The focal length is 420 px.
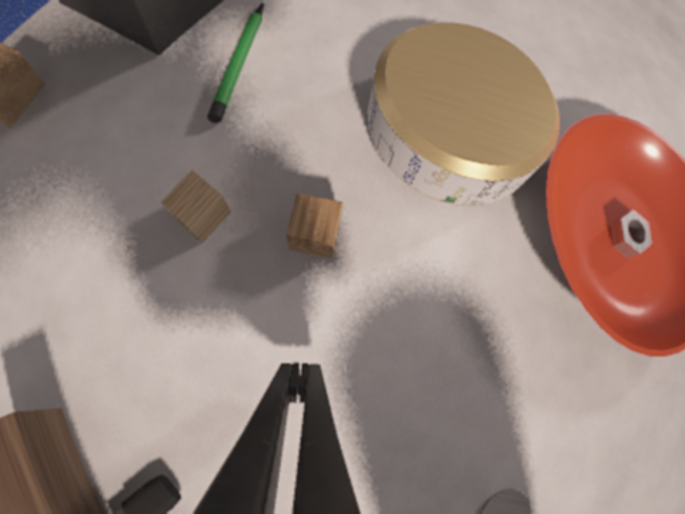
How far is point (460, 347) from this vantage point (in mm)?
168

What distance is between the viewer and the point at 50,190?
176mm

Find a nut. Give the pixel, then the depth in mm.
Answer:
(637,232), 179 mm

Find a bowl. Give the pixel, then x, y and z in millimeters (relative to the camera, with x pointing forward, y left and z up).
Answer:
(680, 217), at (183, -189, 22)

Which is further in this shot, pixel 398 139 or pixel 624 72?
pixel 624 72

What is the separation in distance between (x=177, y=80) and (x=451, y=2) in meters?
0.17

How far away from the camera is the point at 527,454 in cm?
15.7

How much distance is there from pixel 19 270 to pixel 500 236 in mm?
230

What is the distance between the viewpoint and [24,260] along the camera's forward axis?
16.6cm

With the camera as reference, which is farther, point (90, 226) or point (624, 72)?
point (624, 72)

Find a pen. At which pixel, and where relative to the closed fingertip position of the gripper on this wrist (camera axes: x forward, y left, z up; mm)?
[236,66], offset (41, 37, 136)

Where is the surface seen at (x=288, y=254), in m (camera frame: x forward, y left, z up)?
(0.174, 0.022, 0.001)

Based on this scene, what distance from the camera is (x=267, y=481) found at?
8.5 cm

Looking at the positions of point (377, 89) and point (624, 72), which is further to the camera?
point (624, 72)

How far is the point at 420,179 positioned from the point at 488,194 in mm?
30

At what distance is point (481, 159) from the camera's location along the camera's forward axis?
152 mm

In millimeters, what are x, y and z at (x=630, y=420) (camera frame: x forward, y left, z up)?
(162, -140, -79)

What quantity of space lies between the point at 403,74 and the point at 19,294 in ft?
0.67

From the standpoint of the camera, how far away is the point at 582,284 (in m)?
0.17

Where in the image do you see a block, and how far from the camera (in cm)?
(197, 206), 15.8 cm

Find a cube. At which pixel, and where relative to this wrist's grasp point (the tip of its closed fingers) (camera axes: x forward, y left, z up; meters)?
[314, 224], offset (0.010, -0.004, 0.053)

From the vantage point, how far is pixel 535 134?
15.7 cm

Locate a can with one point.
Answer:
(461, 113)
